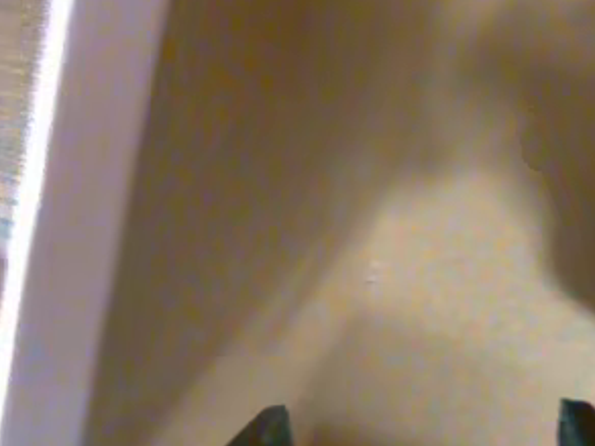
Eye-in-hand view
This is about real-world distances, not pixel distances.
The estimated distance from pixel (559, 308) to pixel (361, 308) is 48 mm.
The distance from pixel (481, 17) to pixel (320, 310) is 77 mm.
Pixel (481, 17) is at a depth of 142 mm.
